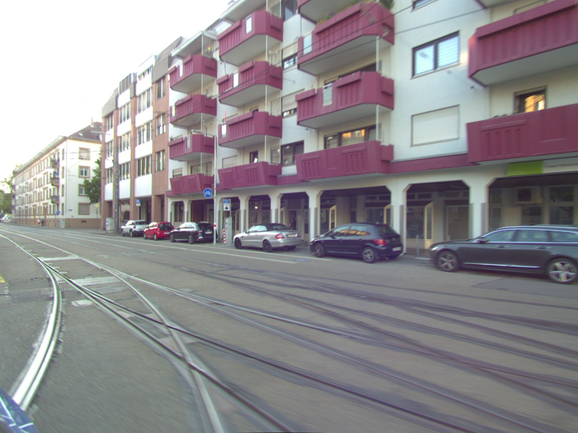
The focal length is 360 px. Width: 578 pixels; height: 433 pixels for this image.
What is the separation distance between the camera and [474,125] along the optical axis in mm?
11819

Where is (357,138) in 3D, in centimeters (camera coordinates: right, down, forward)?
(331, -369, 1746)

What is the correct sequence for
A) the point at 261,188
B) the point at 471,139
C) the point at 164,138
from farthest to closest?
the point at 164,138, the point at 261,188, the point at 471,139

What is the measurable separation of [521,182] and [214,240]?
1698 centimetres

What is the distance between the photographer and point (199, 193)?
27927mm

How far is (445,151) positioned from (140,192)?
31885 mm

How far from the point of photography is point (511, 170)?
40.0ft

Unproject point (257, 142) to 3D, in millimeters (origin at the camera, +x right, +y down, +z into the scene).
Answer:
(-1970, -4514, 22618)

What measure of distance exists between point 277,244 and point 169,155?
62.6 ft

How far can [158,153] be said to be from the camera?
35.2 m

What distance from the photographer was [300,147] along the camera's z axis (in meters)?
24.0

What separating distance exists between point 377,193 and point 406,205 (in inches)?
213

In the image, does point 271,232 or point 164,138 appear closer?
point 271,232

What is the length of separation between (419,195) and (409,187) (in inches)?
166

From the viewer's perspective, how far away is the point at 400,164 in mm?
14803

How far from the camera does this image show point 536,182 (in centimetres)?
1499

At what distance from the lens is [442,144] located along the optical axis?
1404 cm

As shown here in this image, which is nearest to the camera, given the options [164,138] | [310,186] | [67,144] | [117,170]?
[310,186]

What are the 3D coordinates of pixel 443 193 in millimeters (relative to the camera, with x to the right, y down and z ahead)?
(7629, -1105, 17917)

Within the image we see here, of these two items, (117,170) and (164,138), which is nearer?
(164,138)

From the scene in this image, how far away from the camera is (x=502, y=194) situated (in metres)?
16.2

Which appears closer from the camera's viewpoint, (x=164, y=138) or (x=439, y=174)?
(x=439, y=174)

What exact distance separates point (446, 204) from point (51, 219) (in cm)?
7539
